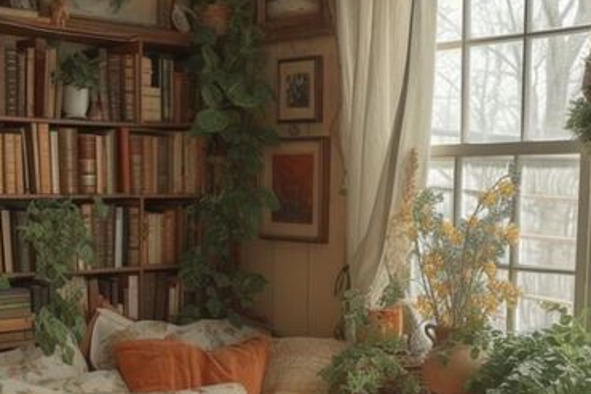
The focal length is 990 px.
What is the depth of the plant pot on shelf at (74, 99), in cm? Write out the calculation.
Edges: (74, 84), (74, 119)
Actual size ~ 12.7 cm
Size in the image = 119 - 84 = 35 px
Distance from the camera = focal length * actual size / size in the image = 990 * 12.7 / 35 = 359.2 cm
